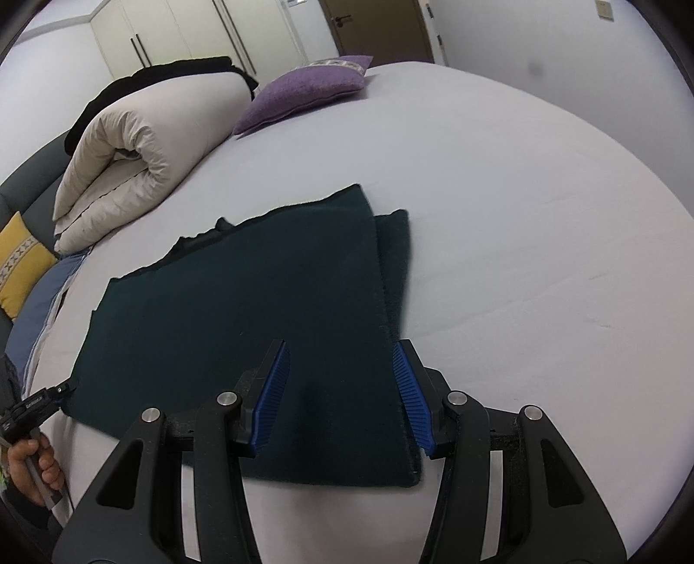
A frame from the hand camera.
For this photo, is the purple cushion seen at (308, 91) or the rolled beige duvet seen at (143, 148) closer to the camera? the rolled beige duvet
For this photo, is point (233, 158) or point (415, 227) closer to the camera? point (415, 227)
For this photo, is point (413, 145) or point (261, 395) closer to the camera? point (261, 395)
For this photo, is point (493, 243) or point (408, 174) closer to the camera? point (493, 243)
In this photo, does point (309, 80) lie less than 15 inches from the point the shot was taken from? nope
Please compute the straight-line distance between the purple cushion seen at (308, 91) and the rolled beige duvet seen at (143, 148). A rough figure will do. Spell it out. nineteen inches
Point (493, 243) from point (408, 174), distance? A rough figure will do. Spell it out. six inches
